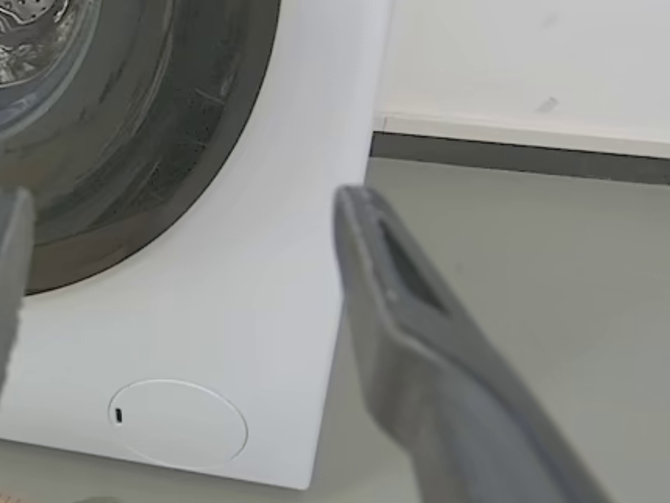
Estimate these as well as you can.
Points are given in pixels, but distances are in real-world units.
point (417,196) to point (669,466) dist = 0.435 m.
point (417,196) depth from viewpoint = 1.084 m.
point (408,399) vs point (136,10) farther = Point (136,10).
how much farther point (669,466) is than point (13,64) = 0.310 m.
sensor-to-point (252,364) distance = 0.584 m.
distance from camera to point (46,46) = 0.479 m.
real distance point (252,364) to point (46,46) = 0.274 m.
